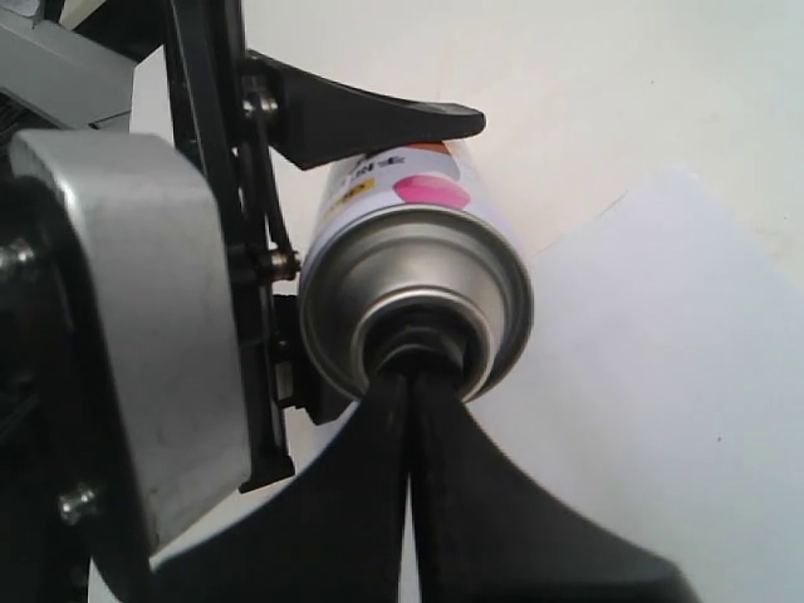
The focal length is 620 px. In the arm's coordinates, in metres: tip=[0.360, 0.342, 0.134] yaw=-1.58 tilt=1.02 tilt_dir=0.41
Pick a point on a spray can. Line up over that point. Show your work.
Spray can: pixel (427, 258)
Spot straight below the gripper: (617, 544)
Offset right in the image ≈ 0.008 m, ignoring height (the point only appears left of the landing spot because of the viewpoint)
Offset up in the image ≈ 0.039 m
Image right, in the arm's axes = (cos(yaw), sin(yaw)) = (cos(-1.58), sin(-1.58)) = (-0.009, -1.000)
Image up, in the arm's axes = (-sin(yaw), cos(yaw)) = (1.000, -0.009)
Move = offset right · image right + offset up · image up = 0.008 · (-0.009, -1.000) + 0.039 · (1.000, -0.009) = (0.039, -0.008) m
New position = tip + move = (0.360, 0.342) + (0.039, -0.008) = (0.399, 0.334) m
Distance to move = √(0.039² + (-0.008)²) = 0.040 m
Already lined up (within 0.02 m)? 0.040 ≥ 0.02, so no
